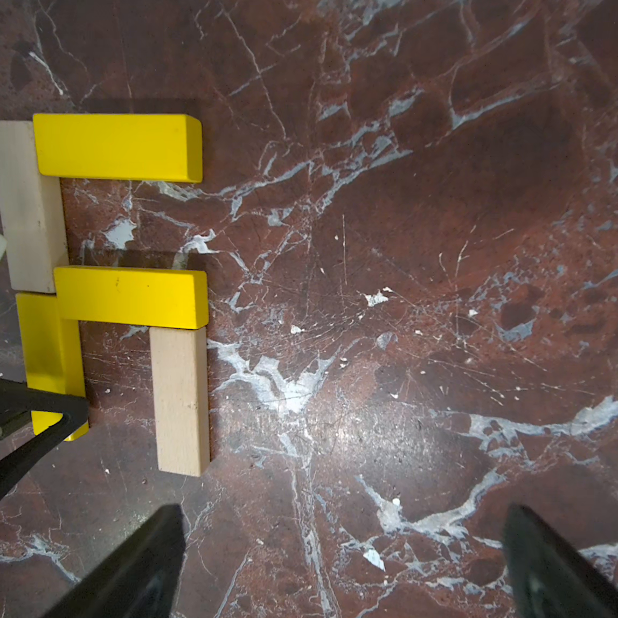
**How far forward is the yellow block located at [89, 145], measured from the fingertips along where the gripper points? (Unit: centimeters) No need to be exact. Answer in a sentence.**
The approach-axis offset between the TCP and the yellow block located at [89, 145] is 15 centimetres.

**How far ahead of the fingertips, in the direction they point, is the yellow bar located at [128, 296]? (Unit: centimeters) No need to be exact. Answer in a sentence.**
Measured along the approach axis, the fingertips are short of the yellow bar located at [128, 296] by 13 centimetres.

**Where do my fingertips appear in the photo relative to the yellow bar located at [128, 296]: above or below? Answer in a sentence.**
In the photo, the fingertips are below the yellow bar located at [128, 296].

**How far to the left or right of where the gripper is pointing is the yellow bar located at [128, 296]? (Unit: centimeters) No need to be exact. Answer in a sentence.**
The TCP must translate sideways to align with the yellow bar located at [128, 296], by 13 centimetres to the left.

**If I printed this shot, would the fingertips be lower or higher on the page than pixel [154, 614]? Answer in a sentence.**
In the shot, the fingertips appear higher than pixel [154, 614].

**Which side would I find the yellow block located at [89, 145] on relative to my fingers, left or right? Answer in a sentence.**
From the hand's current position, the yellow block located at [89, 145] is to the left.

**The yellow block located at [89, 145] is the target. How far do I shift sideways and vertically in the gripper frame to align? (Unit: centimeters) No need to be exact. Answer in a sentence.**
In the gripper's own frame, pointing the fingers straight at the yellow block located at [89, 145] calls for a shift of 14 centimetres to the left and 7 centimetres up.

